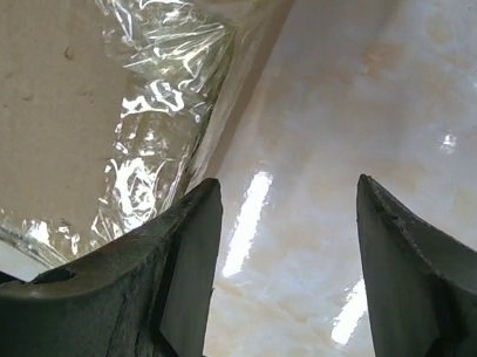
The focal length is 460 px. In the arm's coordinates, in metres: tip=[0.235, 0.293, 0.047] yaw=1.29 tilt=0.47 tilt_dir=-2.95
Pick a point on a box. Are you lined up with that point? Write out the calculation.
Box: pixel (73, 100)
Spot straight below the gripper: (310, 138)
Offset right in the picture ≈ -0.049 m
Offset up in the picture ≈ 0.038 m
Picture right, in the arm's axes = (cos(yaw), sin(yaw)) = (cos(1.29), sin(1.29)) = (0.277, 0.961)
Picture up, in the arm's axes = (-sin(yaw), cos(yaw)) = (-0.961, 0.277)
Move = offset right · picture right + offset up · picture up = -0.049 · (0.277, 0.961) + 0.038 · (-0.961, 0.277) = (-0.050, -0.037) m
Goal = tip + move = (0.235, 0.293) + (-0.050, -0.037) = (0.185, 0.256) m
Distance to move = √((-0.050)² + (-0.037)²) = 0.062 m
Lined up (within 0.02 m)? 0.062 ≥ 0.02, so no
